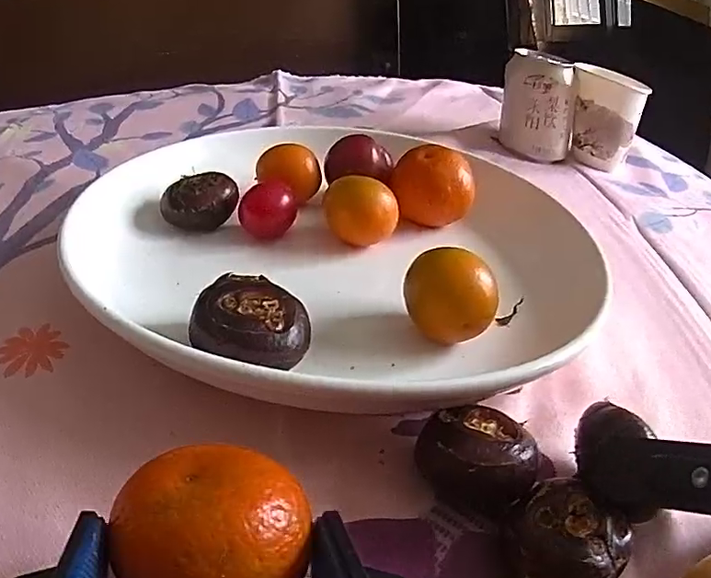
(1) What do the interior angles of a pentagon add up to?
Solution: The interior angles of a pentagon add up to 540 degrees.
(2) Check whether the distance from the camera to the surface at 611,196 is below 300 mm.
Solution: no
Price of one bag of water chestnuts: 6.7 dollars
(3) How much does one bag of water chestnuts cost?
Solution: 6.7 dollars
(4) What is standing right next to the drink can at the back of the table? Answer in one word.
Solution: Cup
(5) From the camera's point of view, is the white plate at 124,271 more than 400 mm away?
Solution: no
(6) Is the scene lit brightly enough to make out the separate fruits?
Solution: Yes, the light is bright enough to see each fruit clearly.
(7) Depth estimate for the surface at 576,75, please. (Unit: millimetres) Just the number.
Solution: 444
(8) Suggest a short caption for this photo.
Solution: Assorted fruit on a tabletop
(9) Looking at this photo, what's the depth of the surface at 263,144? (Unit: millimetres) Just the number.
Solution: 353
